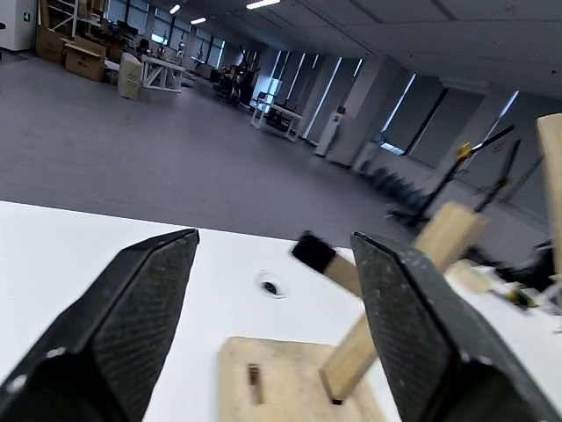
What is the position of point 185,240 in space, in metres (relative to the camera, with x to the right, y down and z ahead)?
(-0.032, 0.005, 0.089)

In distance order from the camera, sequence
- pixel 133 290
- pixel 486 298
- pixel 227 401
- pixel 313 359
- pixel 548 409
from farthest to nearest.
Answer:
1. pixel 486 298
2. pixel 313 359
3. pixel 227 401
4. pixel 133 290
5. pixel 548 409

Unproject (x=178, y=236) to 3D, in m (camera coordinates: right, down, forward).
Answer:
(-0.033, 0.004, 0.086)

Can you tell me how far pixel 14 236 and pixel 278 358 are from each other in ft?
1.07

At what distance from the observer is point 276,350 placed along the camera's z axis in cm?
28.2

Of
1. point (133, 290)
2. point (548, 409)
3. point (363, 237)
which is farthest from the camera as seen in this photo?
point (363, 237)

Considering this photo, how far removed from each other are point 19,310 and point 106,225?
16.1 cm

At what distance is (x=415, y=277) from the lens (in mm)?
63

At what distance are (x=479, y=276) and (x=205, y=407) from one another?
0.96 m

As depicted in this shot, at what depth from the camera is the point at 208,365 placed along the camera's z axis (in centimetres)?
26.6

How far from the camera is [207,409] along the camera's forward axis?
0.23m

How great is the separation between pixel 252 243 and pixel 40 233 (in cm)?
29.4

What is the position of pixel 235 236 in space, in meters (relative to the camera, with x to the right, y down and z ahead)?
(-0.085, 0.021, 0.494)

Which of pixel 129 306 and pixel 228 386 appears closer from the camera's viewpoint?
pixel 129 306

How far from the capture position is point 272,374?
256 mm

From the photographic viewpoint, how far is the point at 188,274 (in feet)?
0.30

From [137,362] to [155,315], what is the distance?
1.2 cm

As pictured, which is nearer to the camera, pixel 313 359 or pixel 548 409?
pixel 548 409

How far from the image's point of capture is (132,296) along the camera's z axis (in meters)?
0.06

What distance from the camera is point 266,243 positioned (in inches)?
20.42

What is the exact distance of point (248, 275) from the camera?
16.23 inches

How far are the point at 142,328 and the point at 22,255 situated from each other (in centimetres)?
33.1

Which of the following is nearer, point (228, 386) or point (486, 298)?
point (228, 386)
